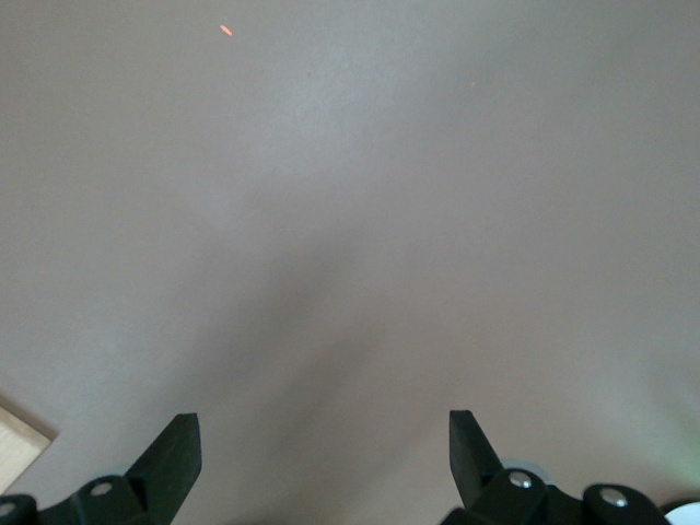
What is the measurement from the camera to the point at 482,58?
39.1 cm

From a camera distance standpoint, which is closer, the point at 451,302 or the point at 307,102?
the point at 307,102

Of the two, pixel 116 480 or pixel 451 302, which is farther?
pixel 451 302

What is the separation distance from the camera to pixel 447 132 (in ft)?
1.321

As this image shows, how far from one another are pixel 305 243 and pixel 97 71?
0.765 ft

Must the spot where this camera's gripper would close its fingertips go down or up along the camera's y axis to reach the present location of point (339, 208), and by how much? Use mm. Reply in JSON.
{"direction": "up", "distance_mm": 113}

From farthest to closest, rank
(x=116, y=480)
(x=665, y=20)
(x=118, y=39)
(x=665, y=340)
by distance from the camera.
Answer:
(x=665, y=340), (x=665, y=20), (x=118, y=39), (x=116, y=480)

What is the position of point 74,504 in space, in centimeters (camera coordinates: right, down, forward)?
(-6.5, 5.7, 9.9)

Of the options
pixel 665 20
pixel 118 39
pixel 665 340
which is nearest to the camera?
pixel 118 39

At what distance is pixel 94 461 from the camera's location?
441 millimetres

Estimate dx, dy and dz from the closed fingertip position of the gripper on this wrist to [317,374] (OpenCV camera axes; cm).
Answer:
(-2.6, 5.6, 28.0)

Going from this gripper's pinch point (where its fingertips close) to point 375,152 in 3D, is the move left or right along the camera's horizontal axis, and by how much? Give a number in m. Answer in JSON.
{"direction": "right", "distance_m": 0.033}

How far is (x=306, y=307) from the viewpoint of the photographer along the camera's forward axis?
42.7cm

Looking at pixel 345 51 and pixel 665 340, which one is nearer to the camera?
pixel 345 51

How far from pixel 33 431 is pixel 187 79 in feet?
1.258

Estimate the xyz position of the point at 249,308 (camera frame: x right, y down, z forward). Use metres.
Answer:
(-0.102, 0.045, 0.421)

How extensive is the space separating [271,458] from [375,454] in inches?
4.52

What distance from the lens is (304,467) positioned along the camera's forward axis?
466mm

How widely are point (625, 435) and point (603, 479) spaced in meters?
0.062

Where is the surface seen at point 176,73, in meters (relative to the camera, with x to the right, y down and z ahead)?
(-0.154, -0.167, 0.368)

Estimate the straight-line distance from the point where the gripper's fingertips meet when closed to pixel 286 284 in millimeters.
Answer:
265

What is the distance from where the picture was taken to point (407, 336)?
0.444 m

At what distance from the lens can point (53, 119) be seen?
14.45 inches

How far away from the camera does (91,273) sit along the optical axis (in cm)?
39.9

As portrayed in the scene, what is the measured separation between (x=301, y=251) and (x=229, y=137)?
0.406 ft

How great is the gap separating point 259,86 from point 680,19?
40.4 centimetres

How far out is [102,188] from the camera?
0.383 metres
